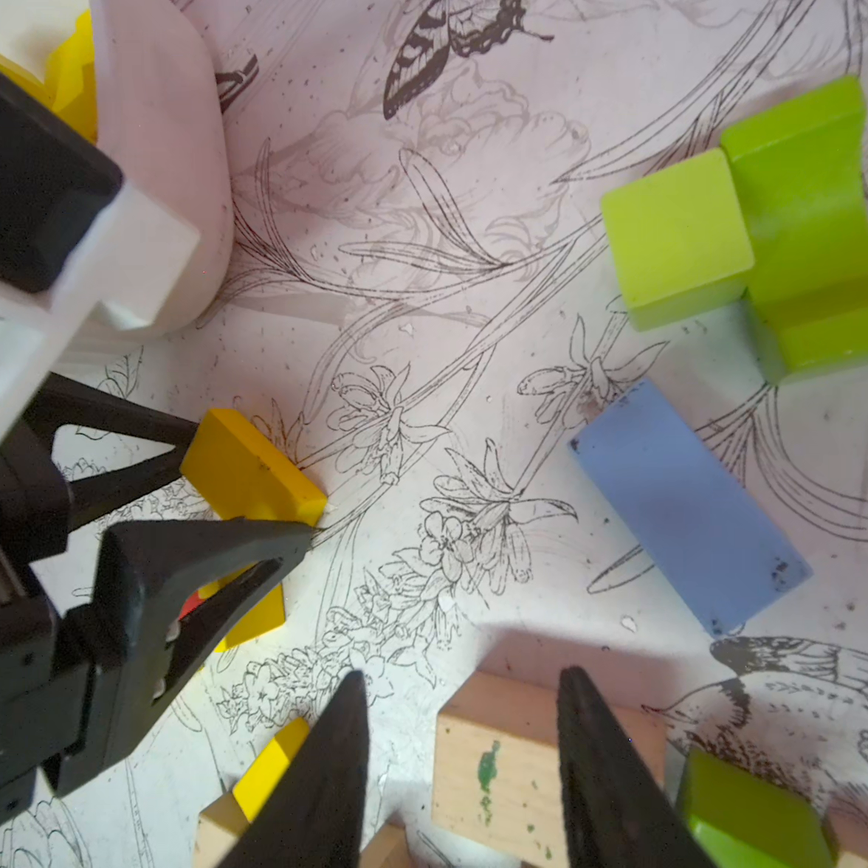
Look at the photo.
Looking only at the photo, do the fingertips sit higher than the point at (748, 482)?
No.
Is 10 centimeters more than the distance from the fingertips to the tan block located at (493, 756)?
Yes.
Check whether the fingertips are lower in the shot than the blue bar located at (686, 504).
Yes.
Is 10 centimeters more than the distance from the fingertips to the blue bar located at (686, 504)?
Yes.
